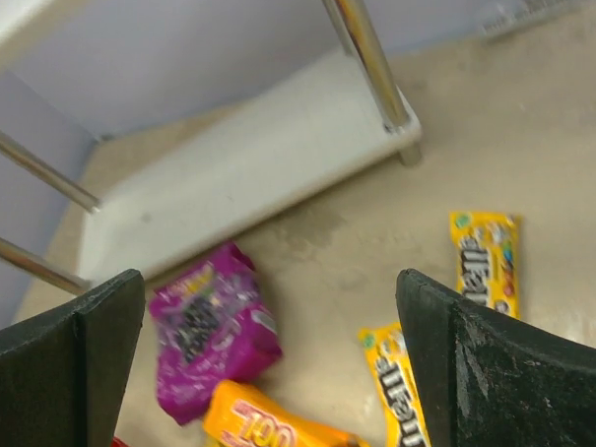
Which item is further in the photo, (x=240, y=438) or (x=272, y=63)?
(x=272, y=63)

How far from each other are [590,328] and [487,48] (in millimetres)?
364

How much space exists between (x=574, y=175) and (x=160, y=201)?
490mm

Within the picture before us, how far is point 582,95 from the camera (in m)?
0.460

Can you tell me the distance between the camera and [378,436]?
0.377m

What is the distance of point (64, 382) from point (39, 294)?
778mm

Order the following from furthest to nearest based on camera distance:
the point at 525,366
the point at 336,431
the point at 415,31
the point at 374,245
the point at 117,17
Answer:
the point at 117,17
the point at 415,31
the point at 374,245
the point at 336,431
the point at 525,366

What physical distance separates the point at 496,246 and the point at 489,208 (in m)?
0.061

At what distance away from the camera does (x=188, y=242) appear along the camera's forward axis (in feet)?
1.716

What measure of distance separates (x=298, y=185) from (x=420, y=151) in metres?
0.151

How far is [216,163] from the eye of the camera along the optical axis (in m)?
0.578

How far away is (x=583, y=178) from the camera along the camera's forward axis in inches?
16.30

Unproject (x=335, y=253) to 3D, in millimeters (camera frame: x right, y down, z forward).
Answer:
(42, 35, 496)

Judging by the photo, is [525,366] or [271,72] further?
[271,72]

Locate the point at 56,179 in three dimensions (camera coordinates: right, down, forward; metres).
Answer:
(-0.349, -0.063, 0.598)

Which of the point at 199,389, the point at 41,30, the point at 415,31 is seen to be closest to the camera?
the point at 41,30

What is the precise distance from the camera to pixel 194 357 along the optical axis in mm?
449

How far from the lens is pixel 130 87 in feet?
2.652

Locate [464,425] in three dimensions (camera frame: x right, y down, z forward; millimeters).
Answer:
(38, 47, 99)

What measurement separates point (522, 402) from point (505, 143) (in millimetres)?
450

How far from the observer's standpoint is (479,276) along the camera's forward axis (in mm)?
381

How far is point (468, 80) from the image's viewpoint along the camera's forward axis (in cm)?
54.0

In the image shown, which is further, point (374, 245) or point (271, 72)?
point (271, 72)
